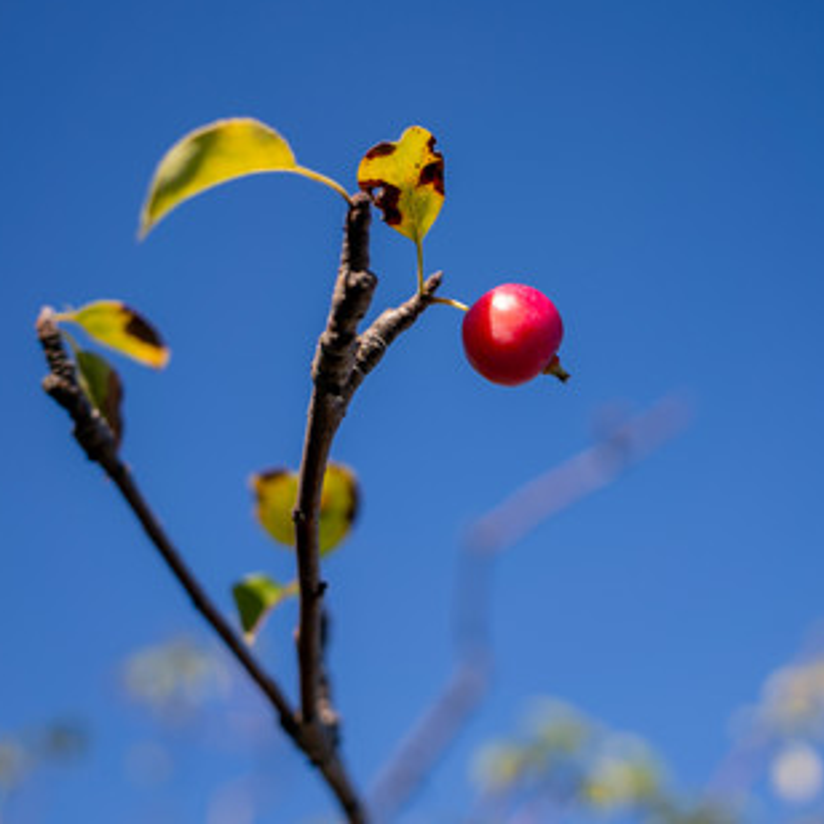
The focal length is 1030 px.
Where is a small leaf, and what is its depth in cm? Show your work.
Location: (218, 164)
Endpoints: (151, 185), (287, 143)
Size in the image = √((287 - 151)² + (185 - 143)²) = 142 px
True size ≈ 2.7 cm
Distance from the camera = focal length × true size / size in the image = 1030 × 2.7 / 142 = 19.6 cm
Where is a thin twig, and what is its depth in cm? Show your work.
Location: (322, 429)
Endpoints: (311, 755), (365, 199)
Size in the image = √((365 - 311)² + (755 - 199)²) = 559 px
True size ≈ 10.4 cm
Distance from the camera = focal length × true size / size in the image = 1030 × 10.4 / 559 = 19.2 cm
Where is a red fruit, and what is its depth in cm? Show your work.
Location: (512, 335)
Endpoints: (469, 311), (565, 375)
Size in the image = √((565 - 469)² + (375 - 311)²) = 115 px
True size ≈ 2.7 cm
Distance from the camera = focal length × true size / size in the image = 1030 × 2.7 / 115 = 24.2 cm
